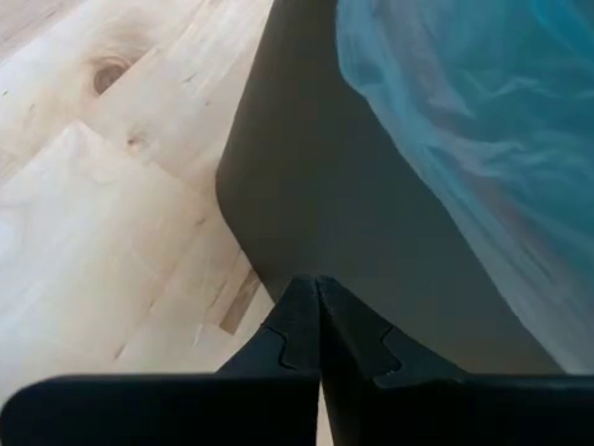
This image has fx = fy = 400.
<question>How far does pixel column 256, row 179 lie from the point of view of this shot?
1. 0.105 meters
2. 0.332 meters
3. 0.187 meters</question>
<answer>3</answer>
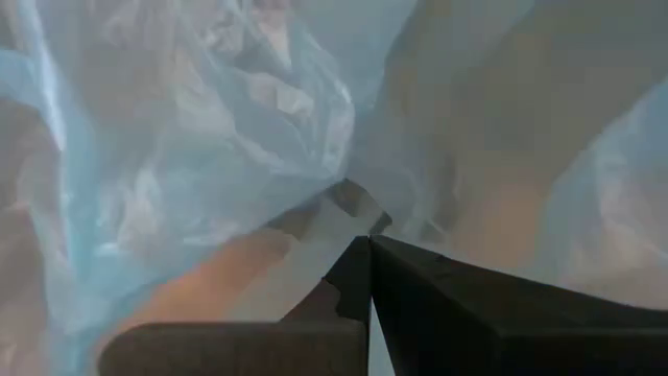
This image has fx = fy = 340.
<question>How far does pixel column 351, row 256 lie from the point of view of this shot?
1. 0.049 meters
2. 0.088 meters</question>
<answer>2</answer>
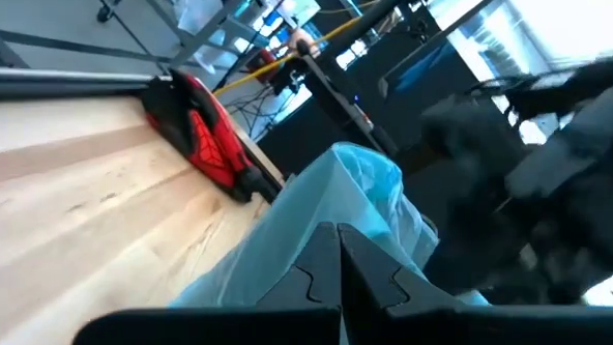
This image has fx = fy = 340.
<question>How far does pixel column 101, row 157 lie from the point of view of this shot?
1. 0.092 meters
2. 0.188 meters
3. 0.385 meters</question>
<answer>3</answer>
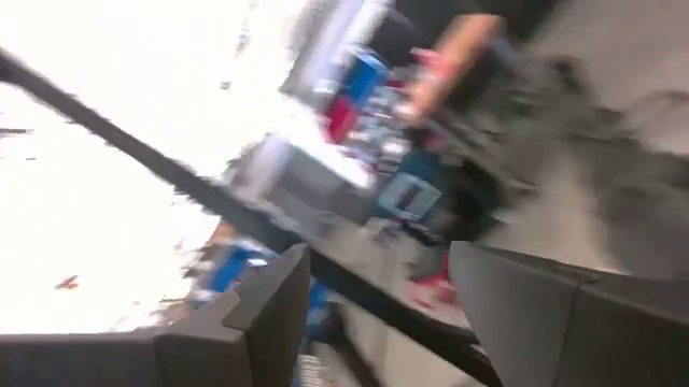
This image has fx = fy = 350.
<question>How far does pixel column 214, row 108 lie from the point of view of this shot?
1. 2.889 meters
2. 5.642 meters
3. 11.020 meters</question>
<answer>1</answer>
